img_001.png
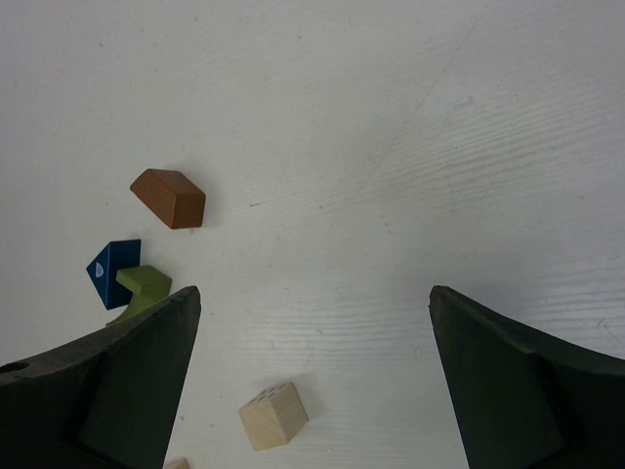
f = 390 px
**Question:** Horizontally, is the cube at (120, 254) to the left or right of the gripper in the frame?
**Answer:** left

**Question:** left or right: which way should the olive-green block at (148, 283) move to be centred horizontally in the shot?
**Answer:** right

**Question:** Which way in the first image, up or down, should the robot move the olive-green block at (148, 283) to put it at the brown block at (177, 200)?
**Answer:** up

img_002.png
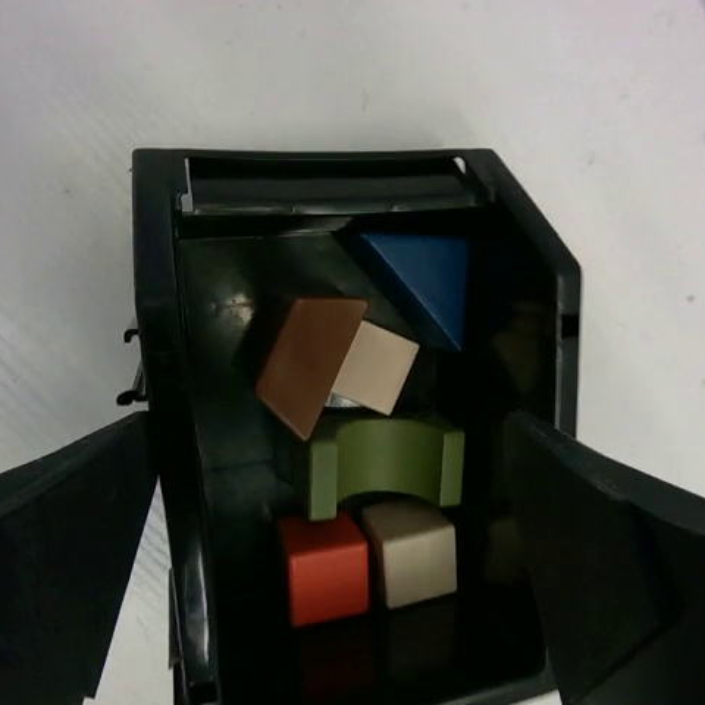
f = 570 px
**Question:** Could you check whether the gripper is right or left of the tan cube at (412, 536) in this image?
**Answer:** left

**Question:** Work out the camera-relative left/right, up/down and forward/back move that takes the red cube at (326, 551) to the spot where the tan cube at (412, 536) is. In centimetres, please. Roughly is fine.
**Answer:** right 3, up 0, forward 1

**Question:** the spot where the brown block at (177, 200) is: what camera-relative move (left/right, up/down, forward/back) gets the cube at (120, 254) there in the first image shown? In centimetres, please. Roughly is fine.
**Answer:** right 6, up 4, back 4

